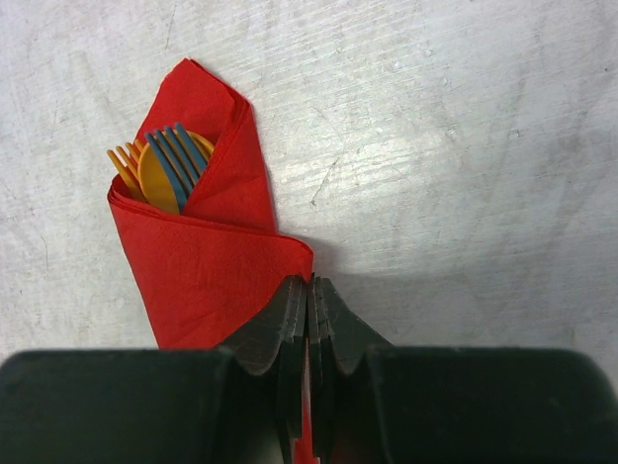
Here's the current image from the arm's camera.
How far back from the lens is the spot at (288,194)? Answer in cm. Close to 16.1 cm.
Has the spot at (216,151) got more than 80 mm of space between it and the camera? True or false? True.
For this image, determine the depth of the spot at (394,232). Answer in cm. Looks like 14.6 cm.
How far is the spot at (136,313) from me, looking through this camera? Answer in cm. The depth is 20.2 cm.
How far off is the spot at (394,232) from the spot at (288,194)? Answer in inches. Straight line: 1.8 in.
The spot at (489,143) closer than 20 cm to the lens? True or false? True.
